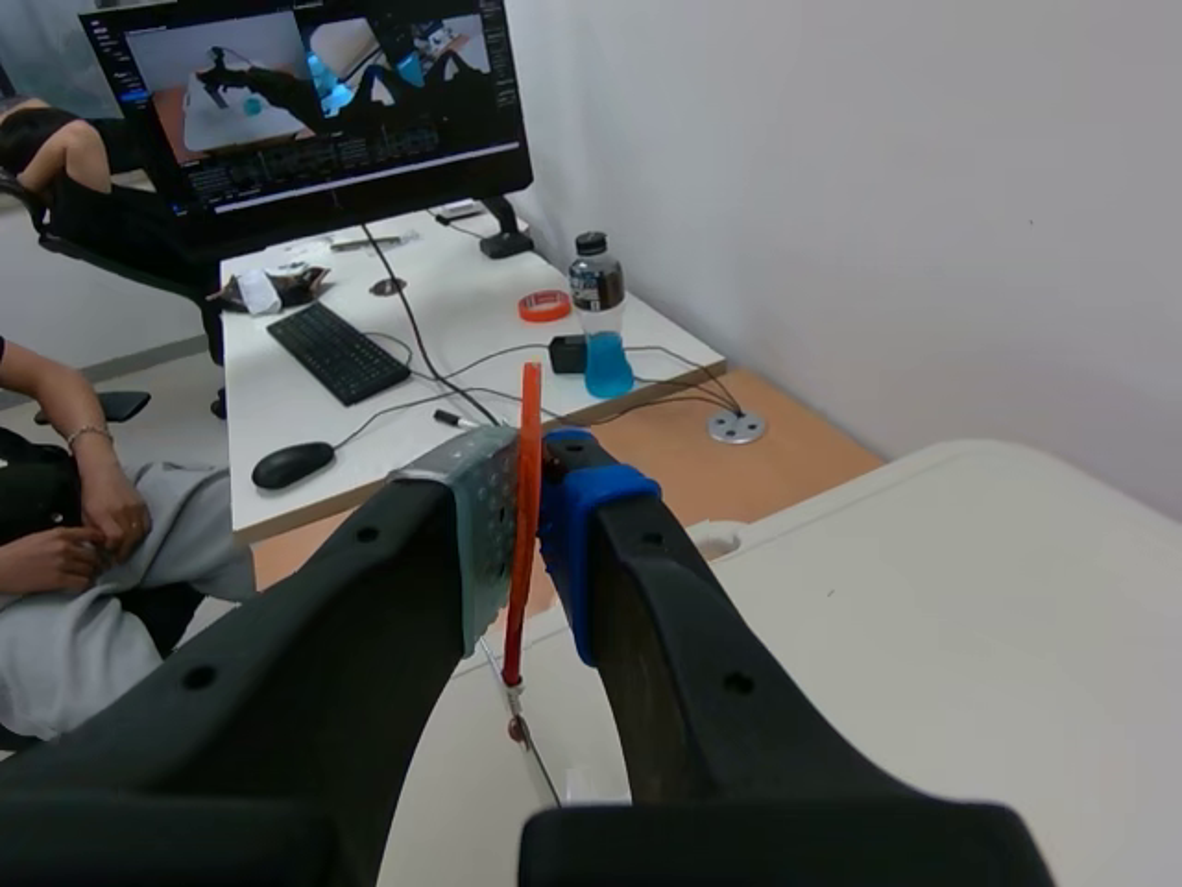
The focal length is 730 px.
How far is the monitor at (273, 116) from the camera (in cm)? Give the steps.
Actual size ≈ 59.7 cm
Edges: (135, 139), (516, 76)
Size in pixels = √((516 - 135)² + (139 - 76)²) = 386 px
Distance = focal length · actual size / size in pixels = 730 · 59.7 / 386 = 112.9 cm
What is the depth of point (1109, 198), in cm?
51.6
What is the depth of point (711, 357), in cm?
106.0
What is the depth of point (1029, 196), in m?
0.57
